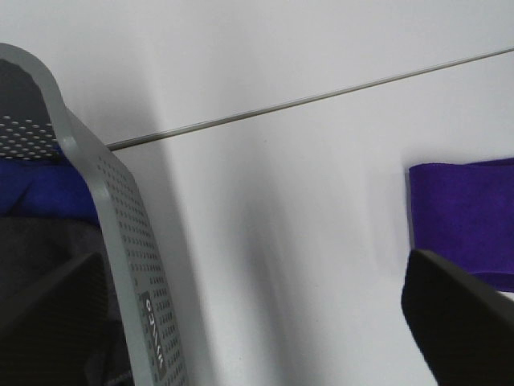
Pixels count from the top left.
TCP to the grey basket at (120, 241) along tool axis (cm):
7
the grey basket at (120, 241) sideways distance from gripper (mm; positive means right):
-65
